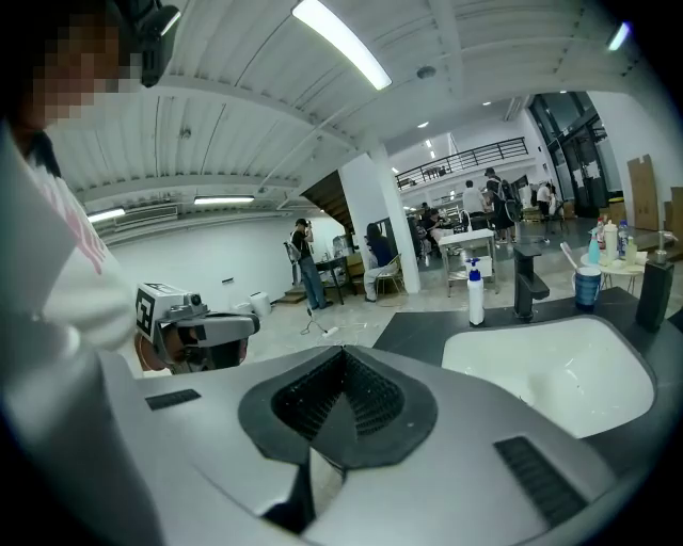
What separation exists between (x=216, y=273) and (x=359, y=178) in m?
4.037

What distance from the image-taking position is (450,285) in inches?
90.17

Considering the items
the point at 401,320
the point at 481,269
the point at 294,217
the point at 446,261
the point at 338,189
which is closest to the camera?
the point at 401,320

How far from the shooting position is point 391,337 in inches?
16.91

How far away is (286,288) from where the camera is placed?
4.738 meters

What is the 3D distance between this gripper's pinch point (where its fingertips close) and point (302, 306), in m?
3.608

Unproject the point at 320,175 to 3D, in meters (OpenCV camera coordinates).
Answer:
(-0.493, -1.920, 3.095)

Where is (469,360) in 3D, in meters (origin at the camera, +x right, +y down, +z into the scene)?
(0.262, 0.198, 0.259)

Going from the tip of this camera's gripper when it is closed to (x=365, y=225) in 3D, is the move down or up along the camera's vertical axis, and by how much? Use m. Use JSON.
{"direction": "up", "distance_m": 0.904}

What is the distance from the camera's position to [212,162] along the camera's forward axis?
1.818 metres

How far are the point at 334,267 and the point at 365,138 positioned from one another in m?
2.400

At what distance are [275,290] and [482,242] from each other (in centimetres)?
479.3

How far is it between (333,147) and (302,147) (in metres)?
0.584

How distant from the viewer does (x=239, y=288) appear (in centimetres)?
371.1

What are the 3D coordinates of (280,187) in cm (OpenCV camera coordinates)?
(-139.8, -174.1, 317.2)

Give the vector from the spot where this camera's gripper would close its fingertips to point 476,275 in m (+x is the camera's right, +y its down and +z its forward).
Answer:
(0.342, -0.030, 0.234)

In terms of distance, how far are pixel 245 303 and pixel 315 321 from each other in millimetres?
2163

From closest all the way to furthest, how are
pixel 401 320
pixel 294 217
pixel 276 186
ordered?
1. pixel 401 320
2. pixel 276 186
3. pixel 294 217

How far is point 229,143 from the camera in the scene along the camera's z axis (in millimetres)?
1626

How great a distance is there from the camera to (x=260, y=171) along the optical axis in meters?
2.635

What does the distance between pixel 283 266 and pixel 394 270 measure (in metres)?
3.540

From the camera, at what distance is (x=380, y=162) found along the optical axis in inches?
91.92

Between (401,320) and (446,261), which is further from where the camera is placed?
(446,261)

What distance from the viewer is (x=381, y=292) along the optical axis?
2895 mm

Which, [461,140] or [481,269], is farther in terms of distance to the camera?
[461,140]

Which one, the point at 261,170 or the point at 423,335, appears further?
the point at 261,170

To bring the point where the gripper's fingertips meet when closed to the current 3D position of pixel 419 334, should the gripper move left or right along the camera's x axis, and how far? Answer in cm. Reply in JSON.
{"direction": "right", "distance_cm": 21.6}
